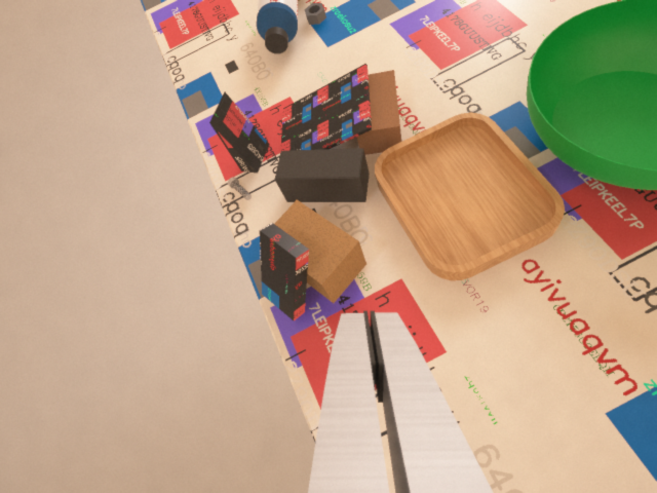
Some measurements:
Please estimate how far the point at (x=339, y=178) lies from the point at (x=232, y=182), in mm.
139 millimeters
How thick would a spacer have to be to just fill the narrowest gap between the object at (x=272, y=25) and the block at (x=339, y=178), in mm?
192 millimeters
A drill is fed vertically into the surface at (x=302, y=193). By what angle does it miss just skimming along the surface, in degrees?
0 deg
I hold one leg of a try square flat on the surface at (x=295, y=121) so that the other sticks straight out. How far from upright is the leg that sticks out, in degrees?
22 deg
